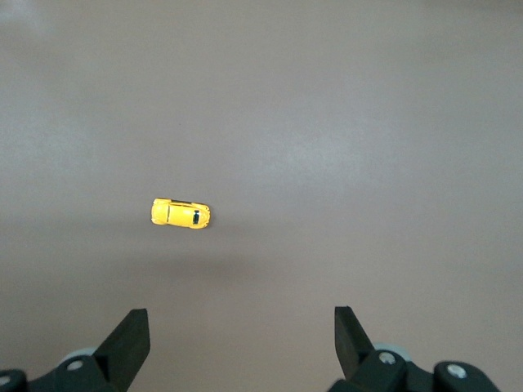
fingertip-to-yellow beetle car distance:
41.6 cm
